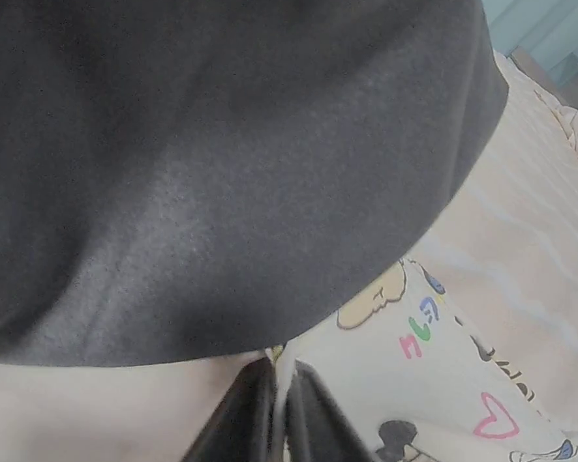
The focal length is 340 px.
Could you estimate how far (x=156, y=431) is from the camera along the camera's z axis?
76 millimetres

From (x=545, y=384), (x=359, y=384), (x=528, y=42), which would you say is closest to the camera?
(x=359, y=384)

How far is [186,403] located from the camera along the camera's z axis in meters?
0.083

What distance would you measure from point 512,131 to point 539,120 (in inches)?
10.61

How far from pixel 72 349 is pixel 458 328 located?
0.135 m

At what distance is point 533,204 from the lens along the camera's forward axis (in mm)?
284

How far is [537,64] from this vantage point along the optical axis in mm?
1060

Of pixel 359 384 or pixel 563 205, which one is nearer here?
pixel 359 384

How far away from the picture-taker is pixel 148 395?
0.261 ft

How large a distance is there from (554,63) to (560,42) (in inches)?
3.89

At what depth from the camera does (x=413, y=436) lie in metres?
0.099

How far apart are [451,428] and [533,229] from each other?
8.83 inches

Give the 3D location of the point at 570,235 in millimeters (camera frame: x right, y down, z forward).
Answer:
(310, 13, 310)

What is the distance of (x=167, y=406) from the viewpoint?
80mm

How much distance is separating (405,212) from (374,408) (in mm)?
65

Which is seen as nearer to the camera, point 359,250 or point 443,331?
point 359,250

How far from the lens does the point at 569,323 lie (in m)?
0.217

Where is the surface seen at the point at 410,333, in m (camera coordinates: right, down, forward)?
(0.044, 0.037, 0.117)

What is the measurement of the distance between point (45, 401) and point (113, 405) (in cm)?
1.7

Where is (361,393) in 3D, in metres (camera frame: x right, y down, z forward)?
(0.023, 0.051, 0.101)

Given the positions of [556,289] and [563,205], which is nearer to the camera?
[556,289]

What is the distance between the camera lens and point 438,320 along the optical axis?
126mm

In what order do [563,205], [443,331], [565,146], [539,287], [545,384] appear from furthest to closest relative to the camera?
[565,146], [563,205], [539,287], [545,384], [443,331]
